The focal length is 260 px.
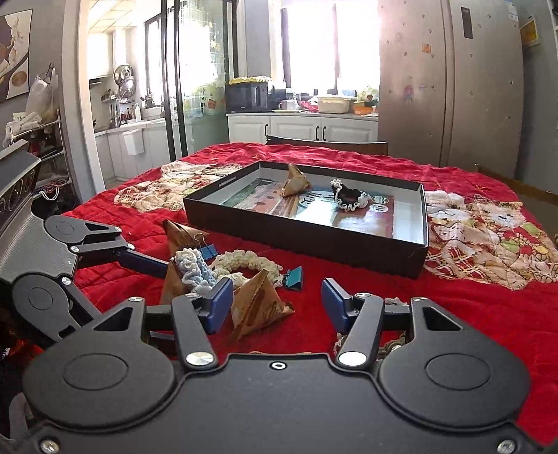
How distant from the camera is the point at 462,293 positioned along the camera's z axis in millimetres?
208

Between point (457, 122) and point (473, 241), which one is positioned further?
point (457, 122)

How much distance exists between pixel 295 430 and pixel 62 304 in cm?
15.9

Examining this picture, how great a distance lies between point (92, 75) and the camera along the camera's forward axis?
8.912ft

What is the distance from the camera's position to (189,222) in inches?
14.60

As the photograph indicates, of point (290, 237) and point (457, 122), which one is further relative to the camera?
point (457, 122)

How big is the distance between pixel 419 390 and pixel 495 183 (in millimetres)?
722

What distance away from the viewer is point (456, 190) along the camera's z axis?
450 mm

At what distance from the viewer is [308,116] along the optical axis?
6.235 ft

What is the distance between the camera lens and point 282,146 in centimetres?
77.1

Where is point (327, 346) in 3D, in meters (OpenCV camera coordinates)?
(0.039, 0.097, 0.180)

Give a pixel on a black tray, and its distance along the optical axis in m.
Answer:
(307, 238), 0.282 m

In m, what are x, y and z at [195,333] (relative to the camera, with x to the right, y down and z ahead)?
(-0.024, 0.033, 0.067)

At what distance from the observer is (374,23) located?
1.66 m

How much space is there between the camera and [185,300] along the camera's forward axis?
8.8 centimetres

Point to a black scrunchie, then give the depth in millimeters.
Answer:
[351, 197], 383 millimeters

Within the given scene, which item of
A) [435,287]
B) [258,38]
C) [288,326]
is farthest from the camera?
[258,38]

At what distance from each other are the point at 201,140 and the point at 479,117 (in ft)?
6.98

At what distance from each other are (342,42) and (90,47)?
3.56 metres

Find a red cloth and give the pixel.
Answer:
[477,305]
